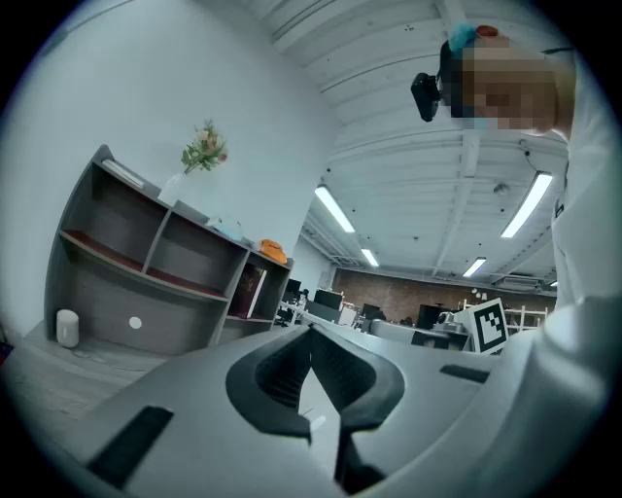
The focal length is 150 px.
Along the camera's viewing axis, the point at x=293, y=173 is 88.2 cm out.
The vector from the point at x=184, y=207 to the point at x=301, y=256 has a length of 418.7 cm.
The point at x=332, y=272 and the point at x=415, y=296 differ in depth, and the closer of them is the point at x=415, y=296.
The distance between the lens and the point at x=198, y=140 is 33.6 cm.
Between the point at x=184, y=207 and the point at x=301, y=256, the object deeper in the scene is the point at x=301, y=256.
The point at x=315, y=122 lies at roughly 100.8 cm from the camera.
